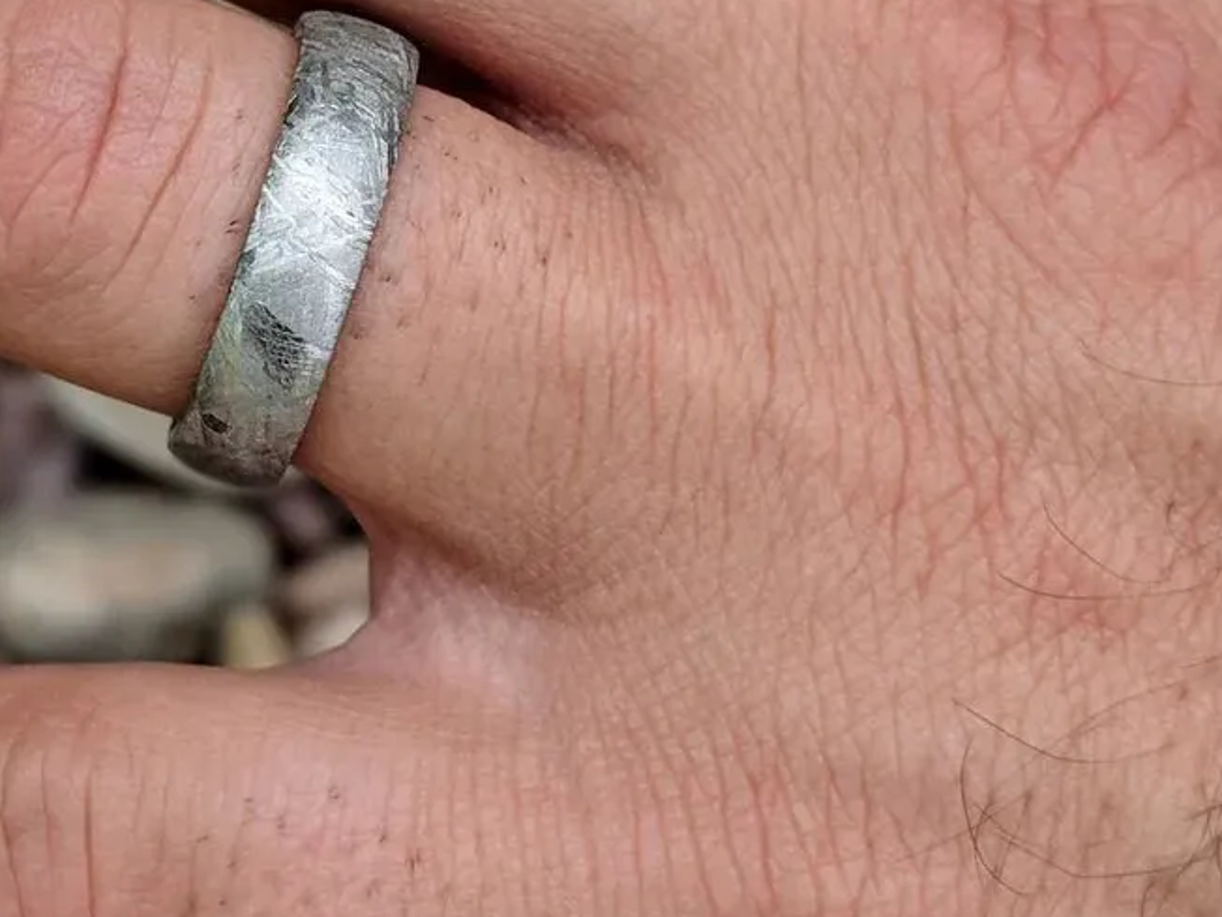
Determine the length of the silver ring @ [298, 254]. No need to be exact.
2 cm.
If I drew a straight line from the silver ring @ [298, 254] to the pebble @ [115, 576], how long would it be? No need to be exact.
5 cm.
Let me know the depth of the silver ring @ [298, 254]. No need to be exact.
15 cm.
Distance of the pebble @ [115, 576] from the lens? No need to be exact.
20 cm.
